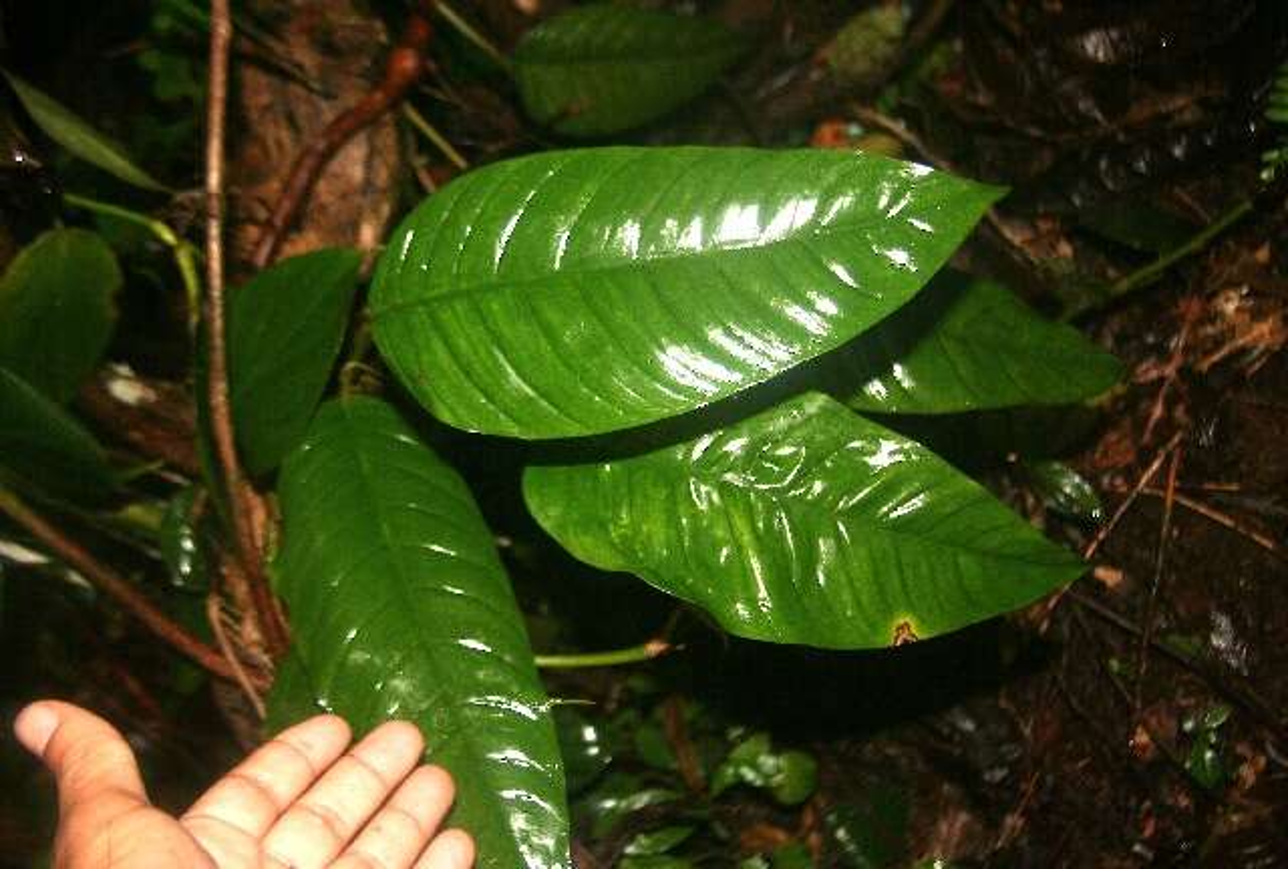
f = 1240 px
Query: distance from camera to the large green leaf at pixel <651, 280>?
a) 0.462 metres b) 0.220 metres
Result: a
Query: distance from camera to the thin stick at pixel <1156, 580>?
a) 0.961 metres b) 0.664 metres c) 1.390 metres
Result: b
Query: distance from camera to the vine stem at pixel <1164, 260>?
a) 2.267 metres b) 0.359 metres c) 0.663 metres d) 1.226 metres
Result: c
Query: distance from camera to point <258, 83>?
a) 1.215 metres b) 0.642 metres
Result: b
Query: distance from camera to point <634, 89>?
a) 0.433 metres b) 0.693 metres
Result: b
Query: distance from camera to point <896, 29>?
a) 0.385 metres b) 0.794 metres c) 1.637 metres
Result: b
